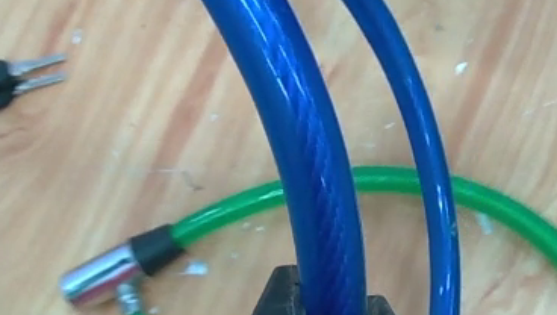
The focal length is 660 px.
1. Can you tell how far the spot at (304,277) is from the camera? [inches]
about 4.4 in
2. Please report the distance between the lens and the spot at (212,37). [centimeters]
about 37.2 cm
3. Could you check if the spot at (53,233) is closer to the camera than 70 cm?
yes
